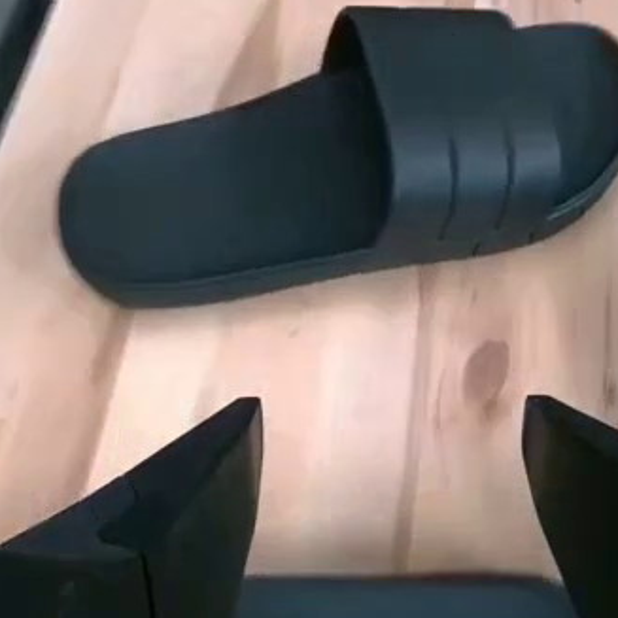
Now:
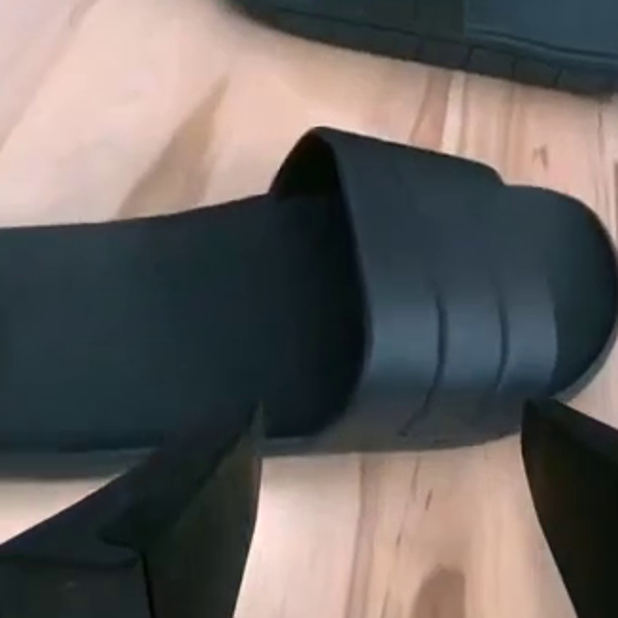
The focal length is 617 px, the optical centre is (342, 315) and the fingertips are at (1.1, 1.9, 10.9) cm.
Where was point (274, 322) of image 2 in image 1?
[335, 169]
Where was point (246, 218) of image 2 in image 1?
[308, 92]
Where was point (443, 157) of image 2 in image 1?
[455, 13]
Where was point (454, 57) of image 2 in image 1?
out of view
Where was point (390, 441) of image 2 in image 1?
[433, 249]
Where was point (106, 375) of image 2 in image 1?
[220, 223]
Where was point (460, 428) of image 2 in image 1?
[488, 230]
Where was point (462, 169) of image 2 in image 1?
[472, 19]
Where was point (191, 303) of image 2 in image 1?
[274, 163]
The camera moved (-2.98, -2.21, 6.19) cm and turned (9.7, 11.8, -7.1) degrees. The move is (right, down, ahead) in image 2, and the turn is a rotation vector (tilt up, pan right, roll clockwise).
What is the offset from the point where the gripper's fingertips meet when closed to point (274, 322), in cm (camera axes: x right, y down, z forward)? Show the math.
Match in image 1: (335, 169)
Lens distortion: small
With the camera's turn undone = (335, 169) rotated by (-9.7, -11.8, 7.1) degrees = (219, 267)
Parallax in x = 219 - 274 = -55 px
Pixels from centre = 219 - 342 = -123 px
Depth = (focal length · move right - pixels from centre · move ahead) / parallax = (617 · (-2.98) - (-123) · 6.19) / (-55) = (-1838.66 - (-761.37)) / (-55) = -1077.29 / (-55) = 19.6 cm
Right of the camera = (x - centre x) · depth / focal length = (274 - 342) · 19.6 / 617 = -2.2 cm
Down from the camera = (y - centre y) · depth / focal length = (322 - 315) · 19.6 / 617 = 0.2 cm
From the fingertips = (right, down, depth) - fingertips = (-2.2, 0.2, 19.6) - (1.1, 1.9, 10.9) = (-3.3, -1.7, 8.7) cm
Would closing now pinch that exact spot? no
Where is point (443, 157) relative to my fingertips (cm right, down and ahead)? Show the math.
Match in image 1: (455, 13)
Lens distortion: small
With the camera's turn undone = (455, 13) rotated by (-9.7, -11.8, 7.1) degrees = (351, 145)
Parallax in x = 351 - 443 = -92 px
Pixels from centre = 351 - 342 = 9 px
Depth = (focal length · move right - pixels from centre · move ahead) / parallax = (617 · (-2.98) - 9 · 6.19) / (-92) = (-1838.66 - 55.71) / (-92) = -1894.37 / (-92) = 20.6 cm
Right of the camera = (x - centre x) · depth / focal length = (443 - 342) · 20.6 / 617 = 3.4 cm
Down from the camera = (y - centre y) · depth / focal length = (157 - 315) · 20.6 / 617 = -5.3 cm
From the fingertips = (right, down, depth) - fingertips = (3.4, -5.3, 20.6) - (1.1, 1.9, 10.9) = (2.3, -7.2, 9.7) cm
Would closing now pinch that exact spot? no
